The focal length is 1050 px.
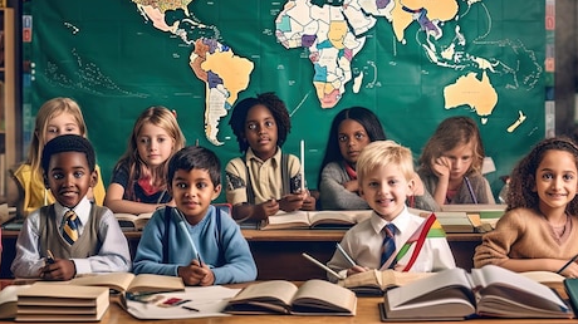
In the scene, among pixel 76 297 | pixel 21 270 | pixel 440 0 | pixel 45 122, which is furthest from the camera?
pixel 440 0

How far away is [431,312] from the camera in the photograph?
2.54 m

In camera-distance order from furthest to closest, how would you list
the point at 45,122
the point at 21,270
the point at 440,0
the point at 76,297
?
the point at 440,0 > the point at 45,122 > the point at 21,270 > the point at 76,297

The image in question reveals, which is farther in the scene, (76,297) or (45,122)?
(45,122)

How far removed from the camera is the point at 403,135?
5.85 m

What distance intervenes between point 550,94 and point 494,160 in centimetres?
48

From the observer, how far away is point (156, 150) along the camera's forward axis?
4.40m

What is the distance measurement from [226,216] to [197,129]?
8.34 feet

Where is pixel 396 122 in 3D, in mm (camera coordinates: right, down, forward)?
(599, -221, 5837)

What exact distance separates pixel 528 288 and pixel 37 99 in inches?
155

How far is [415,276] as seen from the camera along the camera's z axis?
2.93 metres

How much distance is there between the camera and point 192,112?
5863mm

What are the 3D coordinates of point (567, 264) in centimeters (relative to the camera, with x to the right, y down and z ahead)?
(84, 31, 317)

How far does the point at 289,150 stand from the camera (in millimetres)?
5868

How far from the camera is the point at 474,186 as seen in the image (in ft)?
15.3

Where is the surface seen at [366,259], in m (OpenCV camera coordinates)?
(0.25, 0.31, 3.34)

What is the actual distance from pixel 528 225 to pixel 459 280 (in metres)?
0.95

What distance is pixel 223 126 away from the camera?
588cm

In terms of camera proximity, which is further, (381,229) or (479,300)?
(381,229)

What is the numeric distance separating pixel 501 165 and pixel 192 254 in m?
2.97

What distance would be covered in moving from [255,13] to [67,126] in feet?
5.74

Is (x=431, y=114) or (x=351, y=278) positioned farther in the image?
(x=431, y=114)

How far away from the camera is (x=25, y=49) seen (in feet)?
19.3
